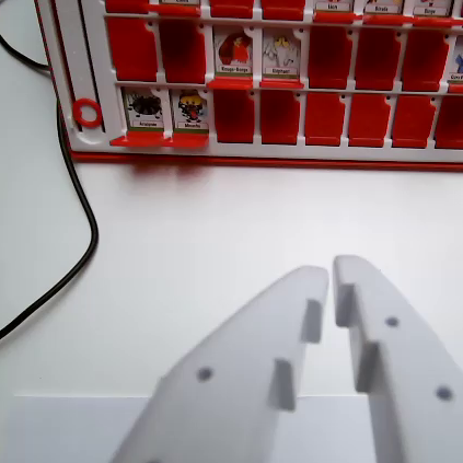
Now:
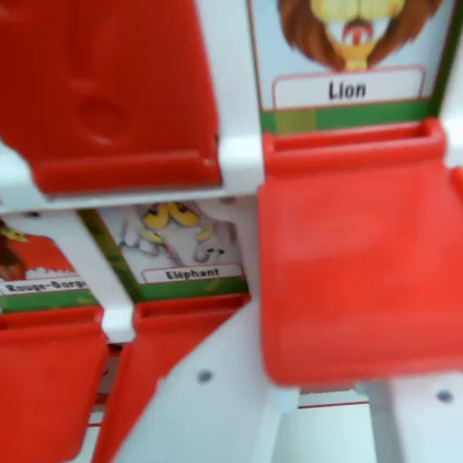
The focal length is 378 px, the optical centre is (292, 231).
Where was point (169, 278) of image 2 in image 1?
[273, 72]
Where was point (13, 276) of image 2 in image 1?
[226, 62]
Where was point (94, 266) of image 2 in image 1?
[258, 53]
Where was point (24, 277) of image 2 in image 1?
[229, 63]
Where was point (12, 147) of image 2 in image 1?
[262, 2]
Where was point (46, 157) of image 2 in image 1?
[268, 6]
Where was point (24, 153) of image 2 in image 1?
[264, 4]
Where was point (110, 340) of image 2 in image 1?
[252, 86]
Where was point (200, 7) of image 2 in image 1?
out of view
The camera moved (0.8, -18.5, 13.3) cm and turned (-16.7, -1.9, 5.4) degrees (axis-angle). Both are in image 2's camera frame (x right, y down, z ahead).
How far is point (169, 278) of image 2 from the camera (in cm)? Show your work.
In image 1: (273, 72)
Lens distortion: small
Corrected for the turn = (273, 72) rotated by (16.7, 1.9, -5.4) degrees = (260, -77)
Disparity in y = -77 - 278 = -355 px
Pixels from centre = -77 - 231 = -308 px
Depth = (focal length × move down - pixels from centre × move ahead) / disparity = (378 × (-18.5) - (-308) × 13.3) / (-355) = (-6993 - (-4096.4)) / (-355) = -2896.6 / (-355) = 8.2 cm
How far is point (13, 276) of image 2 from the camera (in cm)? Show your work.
In image 1: (226, 62)
Lens distortion: small
Corrected for the turn = (226, 62) rotated by (16.7, 1.9, -5.4) degrees = (203, -85)
Disparity in y = -85 - 276 = -361 px
Pixels from centre = -85 - 231 = -316 px
Depth = (focal length × move down - pixels from centre × move ahead) / disparity = (378 × (-18.5) - (-316) × 13.3) / (-361) = (-6993 - (-4202.8)) / (-361) = -2790.2 / (-361) = 7.7 cm
